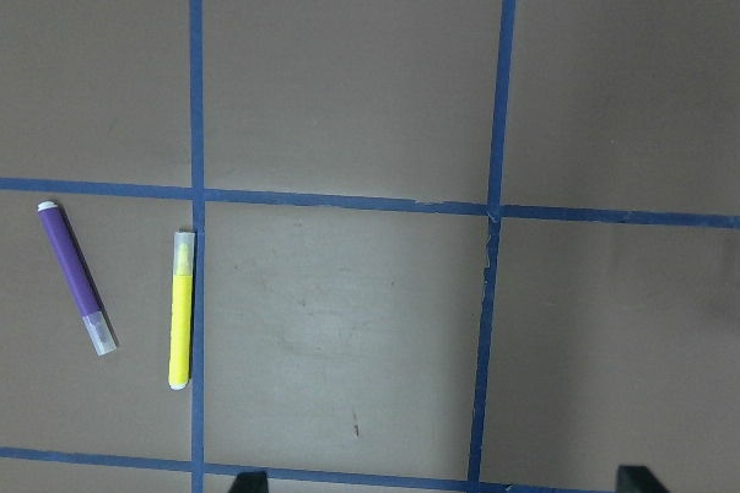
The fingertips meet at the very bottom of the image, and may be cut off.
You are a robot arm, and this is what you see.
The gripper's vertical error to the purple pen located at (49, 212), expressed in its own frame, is 8 centimetres up.
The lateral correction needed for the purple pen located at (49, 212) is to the left.
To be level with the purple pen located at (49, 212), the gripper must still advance 31 centimetres.
